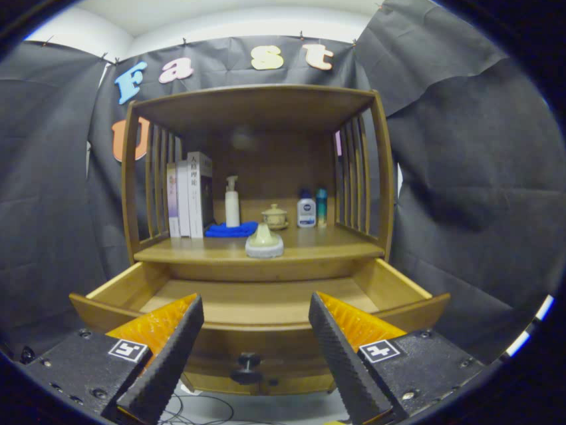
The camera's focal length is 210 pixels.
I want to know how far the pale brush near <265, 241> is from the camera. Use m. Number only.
0.404
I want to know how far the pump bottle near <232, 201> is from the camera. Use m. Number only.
0.681
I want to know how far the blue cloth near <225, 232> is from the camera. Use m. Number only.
0.588
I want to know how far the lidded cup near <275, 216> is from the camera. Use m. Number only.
0.665
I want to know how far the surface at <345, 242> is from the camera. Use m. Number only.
0.499
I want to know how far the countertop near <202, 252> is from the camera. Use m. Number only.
0.432
